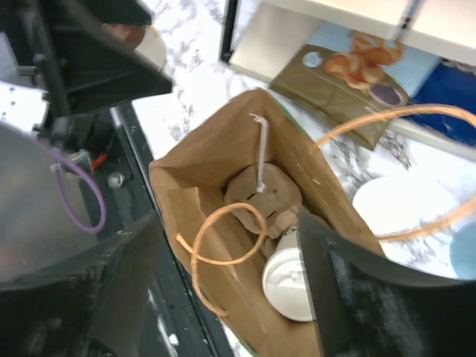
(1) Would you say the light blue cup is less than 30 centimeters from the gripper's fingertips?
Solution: No.
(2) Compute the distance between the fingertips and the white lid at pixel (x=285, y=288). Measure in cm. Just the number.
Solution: 21.6
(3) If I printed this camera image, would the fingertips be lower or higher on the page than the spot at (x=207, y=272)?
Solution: Higher.
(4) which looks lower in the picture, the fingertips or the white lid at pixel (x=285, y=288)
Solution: The white lid at pixel (x=285, y=288).
